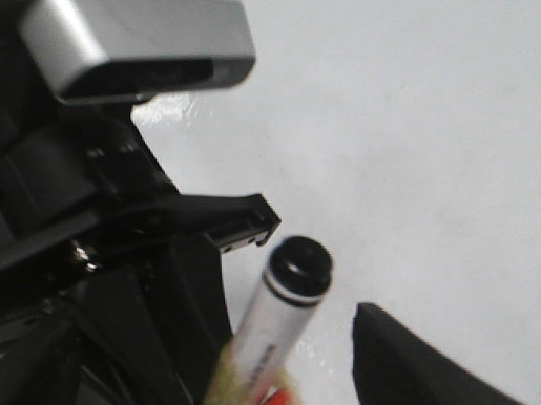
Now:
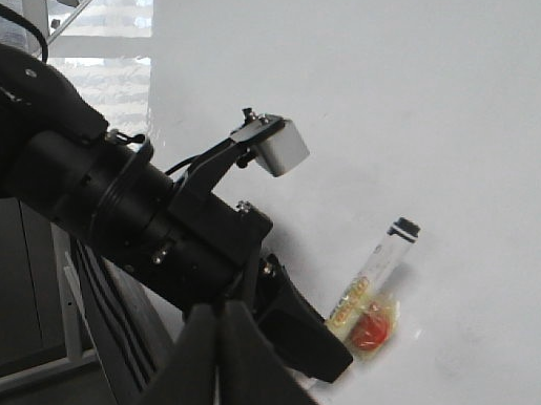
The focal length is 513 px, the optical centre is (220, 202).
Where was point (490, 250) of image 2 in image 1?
out of view
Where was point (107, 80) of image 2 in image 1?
hidden
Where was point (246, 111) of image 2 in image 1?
moved
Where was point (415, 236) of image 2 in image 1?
moved
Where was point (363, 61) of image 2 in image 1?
[445, 34]
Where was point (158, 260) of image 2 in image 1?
moved
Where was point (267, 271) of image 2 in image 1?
moved
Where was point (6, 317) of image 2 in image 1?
hidden
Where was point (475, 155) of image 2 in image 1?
out of view
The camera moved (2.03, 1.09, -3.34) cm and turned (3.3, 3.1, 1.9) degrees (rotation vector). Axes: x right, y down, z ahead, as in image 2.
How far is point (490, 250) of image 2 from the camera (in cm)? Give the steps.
In image 1: out of view, so can't triangulate
Estimated depth: about 29.3 cm
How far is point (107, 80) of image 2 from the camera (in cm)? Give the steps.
In image 1: hidden, so can't triangulate
Estimated depth: about 64.9 cm
